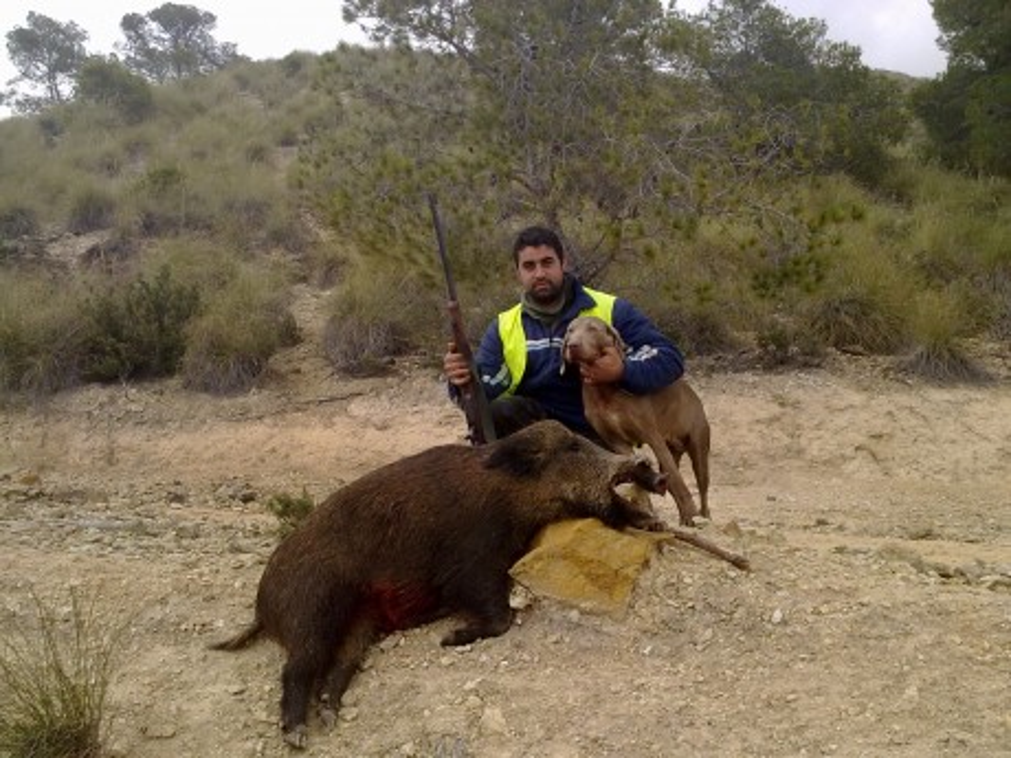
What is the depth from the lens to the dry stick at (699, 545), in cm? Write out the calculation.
Edges: (663, 526), (750, 565)
True size across the view ~ 37.3 cm
Size in pixels = sqrt((750 - 663)**2 + (565 - 526)**2) = 95 px
Focal length ~ 900 px
Distance from the camera = focal length * true size / size in pixels = 900 * 37.3 / 95 = 353.4 cm
